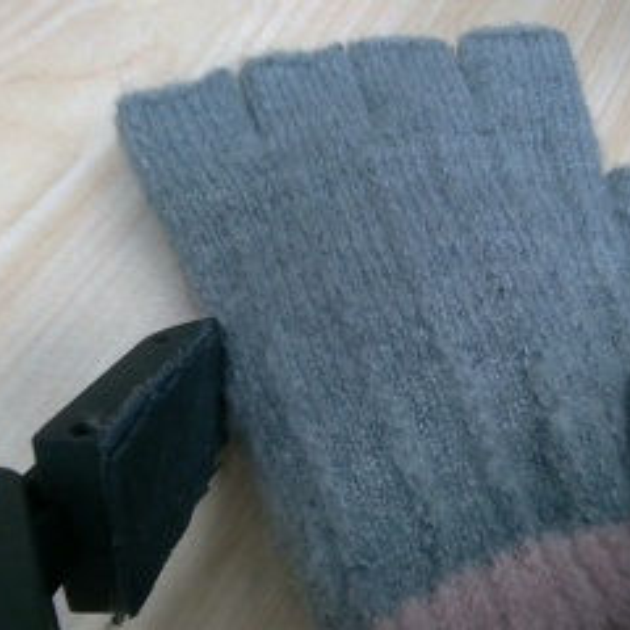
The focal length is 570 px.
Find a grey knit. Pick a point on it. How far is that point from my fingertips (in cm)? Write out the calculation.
Where the fingertips would meet: at (447, 353), depth ~ 11.4 cm
Grey knit: at (450, 290), depth ~ 8.8 cm
Ahead = object depth - fingertip depth = 8.8 - 11.4 = -2.6 cm
Right of the fingertips ~ -0.2 cm
Down from the fingertips ~ -1.1 cm
Straight-line distance = sqrt(ahead**2 + right**2 + down**2) = sqrt((-2.6)**2 + (-0.2)**2 + (-1.1)**2) = 2.8 cm
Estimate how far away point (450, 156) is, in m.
0.10
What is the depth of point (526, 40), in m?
0.11
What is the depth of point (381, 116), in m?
0.10
